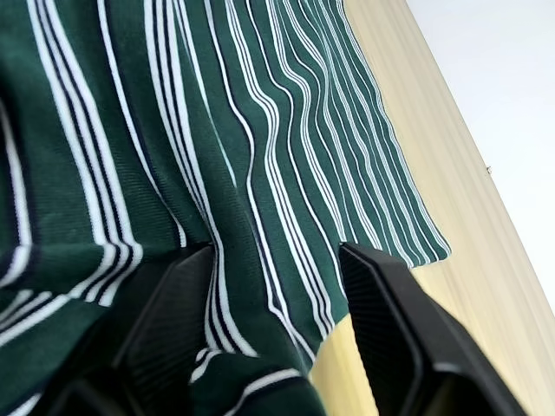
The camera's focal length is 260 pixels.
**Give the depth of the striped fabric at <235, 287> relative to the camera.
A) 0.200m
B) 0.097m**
B

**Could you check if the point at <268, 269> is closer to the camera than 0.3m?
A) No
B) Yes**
B

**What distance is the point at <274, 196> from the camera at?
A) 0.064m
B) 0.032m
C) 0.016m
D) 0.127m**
D

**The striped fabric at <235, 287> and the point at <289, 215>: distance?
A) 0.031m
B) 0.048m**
B

